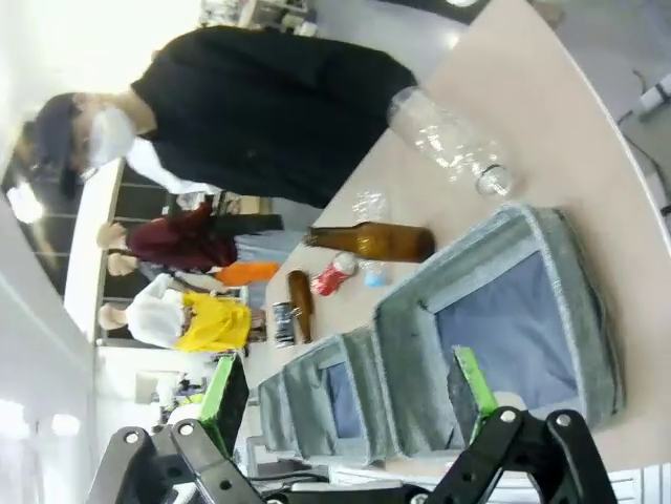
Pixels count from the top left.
Find the depth of the surface at (x=398, y=378). A rough figure will do. Use a full sentence.
From the look of it, the surface at (x=398, y=378) is 493 mm from the camera.
Find the depth of the surface at (x=414, y=322). A rough figure will do. Use a full sentence.
From the look of it, the surface at (x=414, y=322) is 532 mm from the camera.
Find the depth of the surface at (x=156, y=311). A rough figure will do. Use a full sentence.
From the look of it, the surface at (x=156, y=311) is 2461 mm from the camera.
Find the depth of the surface at (x=533, y=154). A rough figure will do. Use a full sentence.
From the look of it, the surface at (x=533, y=154) is 381 mm from the camera.
Find the depth of the surface at (x=570, y=242). A rough figure will do. Use a full sentence.
From the look of it, the surface at (x=570, y=242) is 301 mm from the camera.
